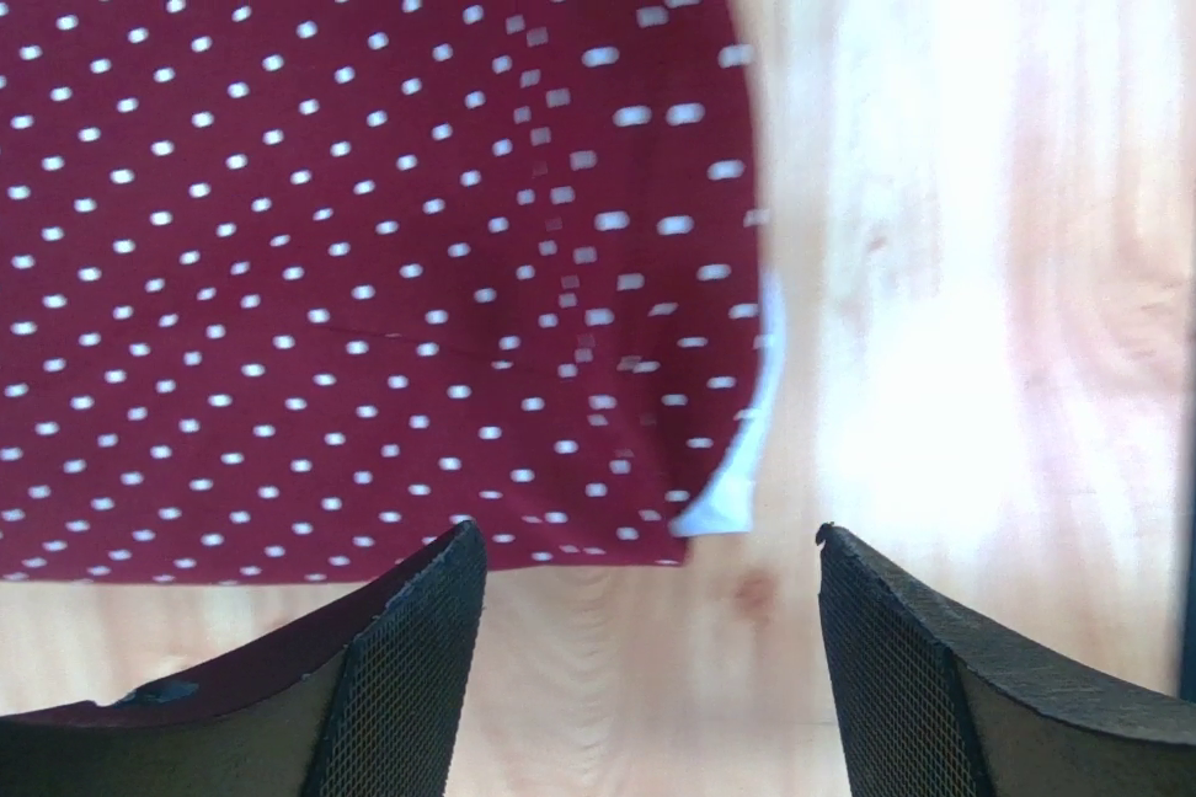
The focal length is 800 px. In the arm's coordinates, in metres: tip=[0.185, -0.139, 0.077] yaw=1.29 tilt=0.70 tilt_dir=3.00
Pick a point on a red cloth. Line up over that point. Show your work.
Red cloth: pixel (308, 268)
Where the gripper would land: (679, 484)
Offset right in the picture ≈ -0.095 m
Offset up in the picture ≈ 0.054 m
Picture right, in the arm's axes = (cos(yaw), sin(yaw)) = (cos(1.29), sin(1.29)) = (0.277, 0.961)
Picture up, in the arm's axes = (-sin(yaw), cos(yaw)) = (-0.961, 0.277)
Move = offset right * picture right + offset up * picture up = -0.095 * (0.277, 0.961) + 0.054 * (-0.961, 0.277) = (-0.078, -0.076) m
Goal = tip + move = (0.185, -0.139) + (-0.078, -0.076) = (0.107, -0.215) m
Length of the move = sqrt((-0.078)^2 + (-0.076)^2) = 0.109 m
Lined up already (within 0.02 m)? 0.109 >= 0.02, so no
